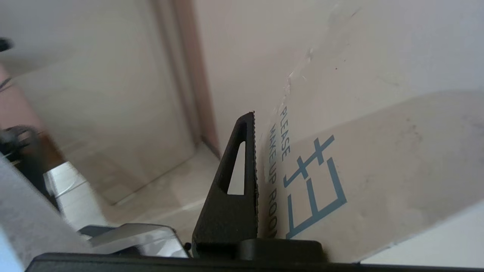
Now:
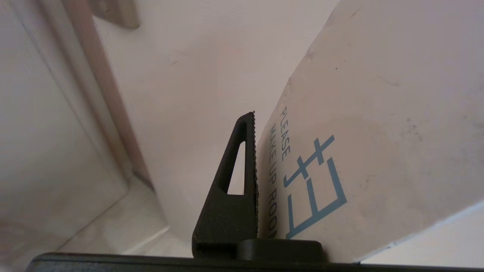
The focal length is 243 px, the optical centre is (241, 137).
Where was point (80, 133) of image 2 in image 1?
[163, 90]
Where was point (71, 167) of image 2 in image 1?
[153, 120]
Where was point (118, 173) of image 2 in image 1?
[189, 135]
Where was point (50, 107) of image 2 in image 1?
[143, 62]
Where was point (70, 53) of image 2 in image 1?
[163, 15]
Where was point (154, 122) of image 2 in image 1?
[228, 64]
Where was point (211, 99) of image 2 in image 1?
[287, 22]
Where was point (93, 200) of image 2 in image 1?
[166, 154]
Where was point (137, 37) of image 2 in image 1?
out of view
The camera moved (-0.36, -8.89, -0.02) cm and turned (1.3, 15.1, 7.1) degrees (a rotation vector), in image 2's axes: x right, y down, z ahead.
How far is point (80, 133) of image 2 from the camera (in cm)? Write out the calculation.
Same point in image 1: (163, 90)
Lens distortion: small
Without the rotation = (163, 90) rotated by (-1.3, -15.1, -7.1) degrees = (79, 105)
Shift in y = 105 - 133 = -28 px
Pixels from centre = 105 - 137 = -32 px
Depth = (focal length * move down - pixels from centre * move ahead) / shift = (243 * (-8.89) - (-32) * (-0.02)) / (-28) = (-2160.27 - 0.64) / (-28) = -2160.91 / (-28) = 77.2 cm
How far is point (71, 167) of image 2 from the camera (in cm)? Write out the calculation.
Same point in image 1: (153, 120)
Lens distortion: small
Without the rotation = (153, 120) rotated by (-1.3, -15.1, -7.1) degrees = (70, 140)
Shift in y = 140 - 167 = -27 px
Pixels from centre = 140 - 137 = 3 px
Depth = (focal length * move down - pixels from centre * move ahead) / shift = (243 * (-8.89) - 3 * (-0.02)) / (-27) = (-2160.27 - (-0.06)) / (-27) = -2160.21 / (-27) = 80.0 cm
